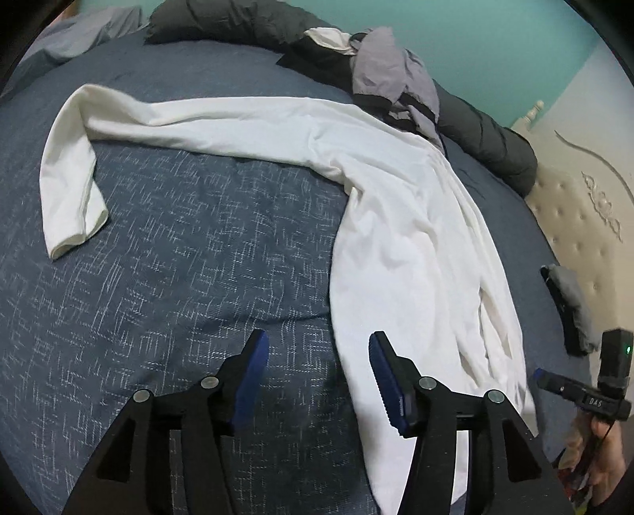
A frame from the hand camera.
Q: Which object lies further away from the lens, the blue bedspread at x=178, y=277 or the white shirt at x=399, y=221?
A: Farther: the white shirt
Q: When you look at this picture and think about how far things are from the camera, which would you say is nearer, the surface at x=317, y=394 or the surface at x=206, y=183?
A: Closer: the surface at x=317, y=394
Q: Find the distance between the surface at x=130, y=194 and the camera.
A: I'd estimate 15.2 cm.
